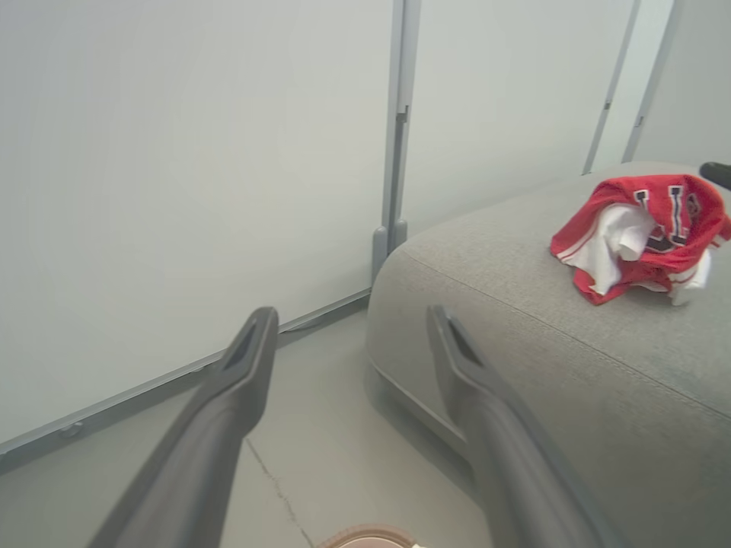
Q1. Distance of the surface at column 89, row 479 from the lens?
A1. It's 57.8 cm away.

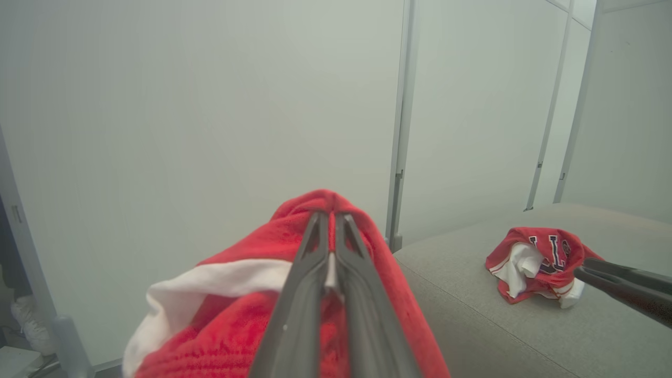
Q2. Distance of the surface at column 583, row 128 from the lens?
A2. It's 122.2 cm away.

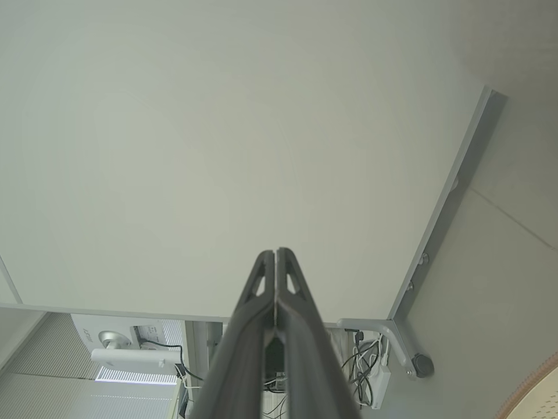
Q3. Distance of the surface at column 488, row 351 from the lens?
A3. It's 61.1 cm away.

